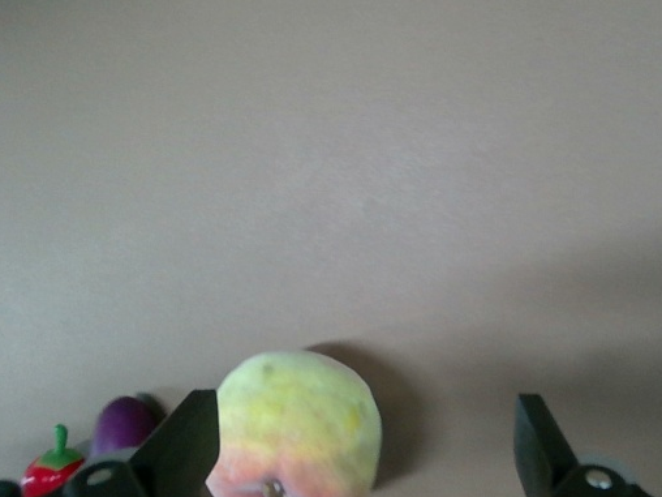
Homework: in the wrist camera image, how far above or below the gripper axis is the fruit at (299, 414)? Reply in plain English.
Measured in the wrist cam image, the fruit at (299, 414)'s vertical distance from the end effector's aim line is 27mm down.

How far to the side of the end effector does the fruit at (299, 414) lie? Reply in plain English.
Relative to the jaws, the side-to-side position of the fruit at (299, 414) is 33mm to the left.

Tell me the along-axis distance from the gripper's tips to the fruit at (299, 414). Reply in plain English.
The forward distance from the fingertips along the gripper's axis to the fruit at (299, 414) is 45mm.

